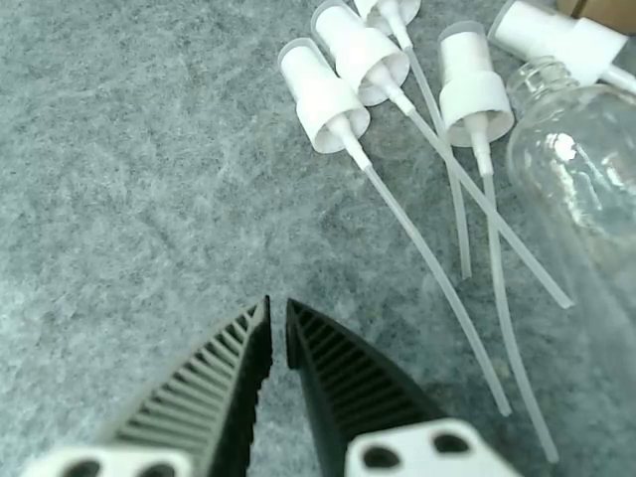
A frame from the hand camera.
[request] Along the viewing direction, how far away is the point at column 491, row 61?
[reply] Roughly 175mm.
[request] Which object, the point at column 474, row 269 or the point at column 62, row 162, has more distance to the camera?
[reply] The point at column 62, row 162, I'd say.
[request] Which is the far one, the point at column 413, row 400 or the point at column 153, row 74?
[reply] The point at column 153, row 74 lies farther out.
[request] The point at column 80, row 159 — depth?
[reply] About 190mm from the camera.
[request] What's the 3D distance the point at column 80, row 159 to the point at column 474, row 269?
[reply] Close to 164mm.
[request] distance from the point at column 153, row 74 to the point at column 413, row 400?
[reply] It's about 178mm.
